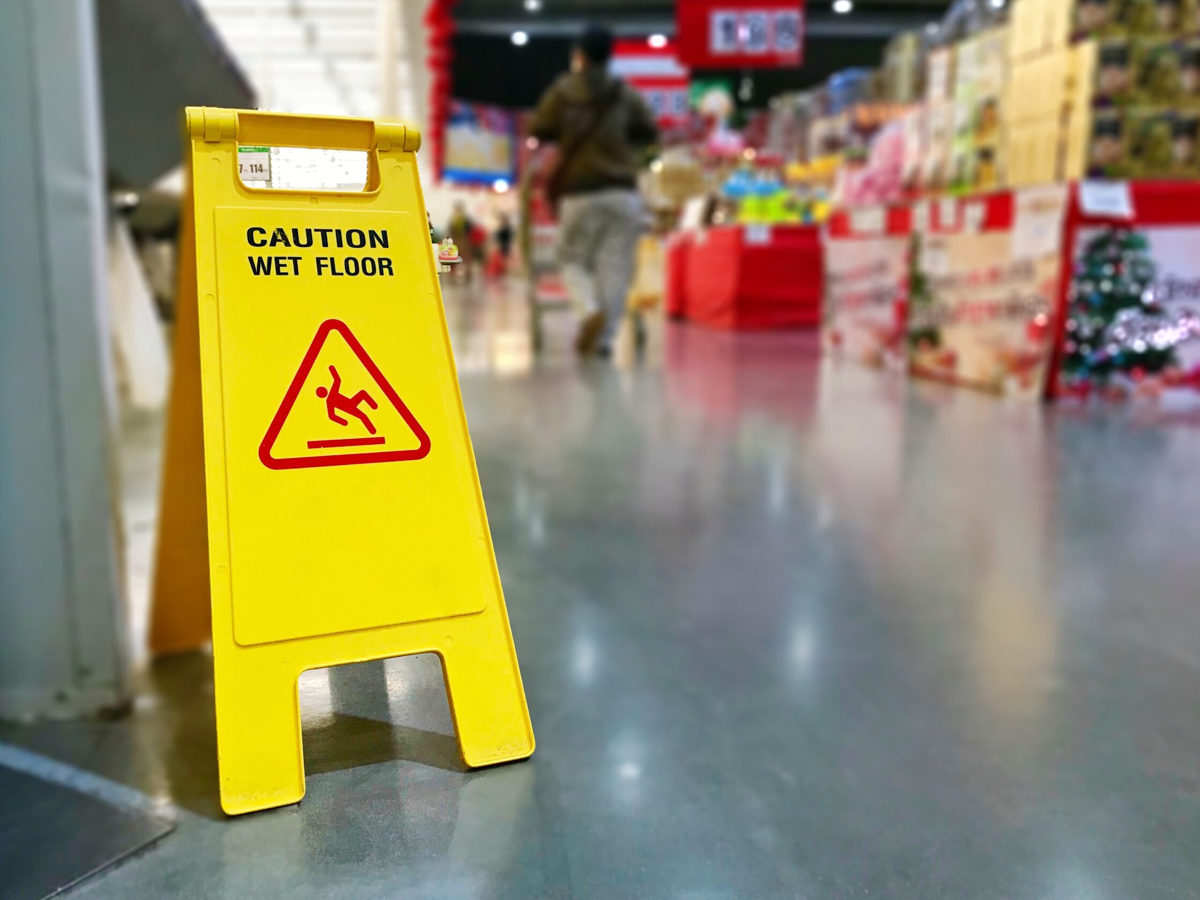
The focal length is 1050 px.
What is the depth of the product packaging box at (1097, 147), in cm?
390.4
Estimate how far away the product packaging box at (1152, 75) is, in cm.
392.0
